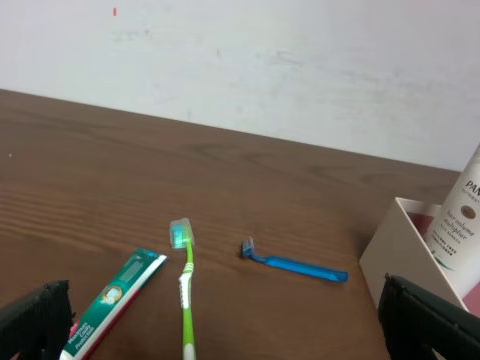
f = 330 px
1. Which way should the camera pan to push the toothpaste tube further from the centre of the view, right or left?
Right
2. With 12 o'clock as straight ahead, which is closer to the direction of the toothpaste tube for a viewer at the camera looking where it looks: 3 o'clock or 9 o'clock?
9 o'clock
